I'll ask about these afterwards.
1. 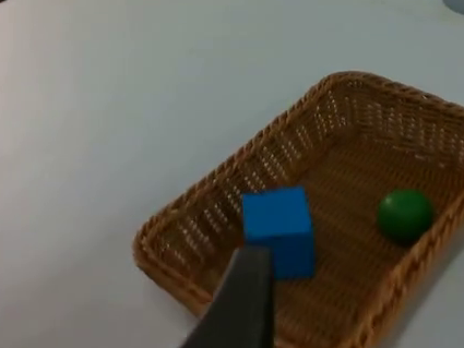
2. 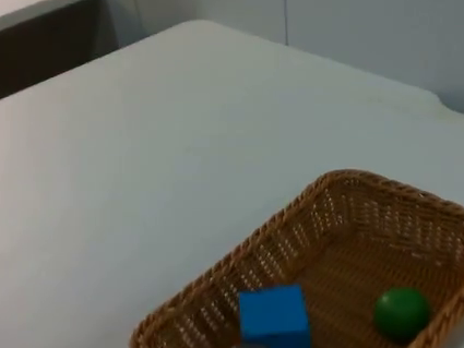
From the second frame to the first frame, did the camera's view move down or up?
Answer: down
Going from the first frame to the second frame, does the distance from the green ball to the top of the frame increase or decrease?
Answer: increase
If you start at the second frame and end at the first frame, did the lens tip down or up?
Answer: down
